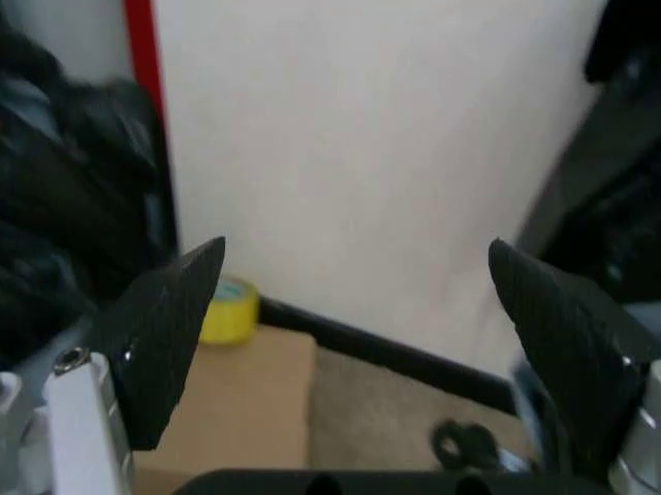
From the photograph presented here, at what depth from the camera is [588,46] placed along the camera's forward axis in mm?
341

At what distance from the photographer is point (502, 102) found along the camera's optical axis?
14.85 inches

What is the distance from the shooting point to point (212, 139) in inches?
18.71

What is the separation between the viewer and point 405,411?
538 mm

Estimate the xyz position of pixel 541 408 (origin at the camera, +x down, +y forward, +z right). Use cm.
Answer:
(8.8, 24.7, 15.6)

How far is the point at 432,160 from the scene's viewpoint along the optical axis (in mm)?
421

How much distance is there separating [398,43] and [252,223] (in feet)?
0.935

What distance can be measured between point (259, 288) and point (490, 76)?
0.412 metres

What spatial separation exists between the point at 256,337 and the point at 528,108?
16.63 inches

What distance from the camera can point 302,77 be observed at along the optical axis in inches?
16.24

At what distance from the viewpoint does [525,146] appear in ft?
1.287

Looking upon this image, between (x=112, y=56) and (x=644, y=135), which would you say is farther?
(x=112, y=56)

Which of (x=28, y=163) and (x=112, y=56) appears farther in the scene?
(x=112, y=56)

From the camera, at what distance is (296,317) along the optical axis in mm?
581

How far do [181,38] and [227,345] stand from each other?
0.319m

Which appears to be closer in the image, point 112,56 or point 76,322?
point 76,322

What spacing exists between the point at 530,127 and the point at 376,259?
230 mm

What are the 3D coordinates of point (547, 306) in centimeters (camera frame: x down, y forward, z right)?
(1.2, 9.4, 6.1)

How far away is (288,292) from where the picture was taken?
568mm

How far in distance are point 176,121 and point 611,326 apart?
0.511 meters

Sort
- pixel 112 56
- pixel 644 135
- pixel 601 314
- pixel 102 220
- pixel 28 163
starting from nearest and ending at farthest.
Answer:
pixel 601 314 → pixel 644 135 → pixel 28 163 → pixel 102 220 → pixel 112 56

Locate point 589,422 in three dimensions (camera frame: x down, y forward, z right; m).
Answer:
(0.031, 0.080, 0.062)

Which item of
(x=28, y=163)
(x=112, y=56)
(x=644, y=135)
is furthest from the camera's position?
(x=112, y=56)
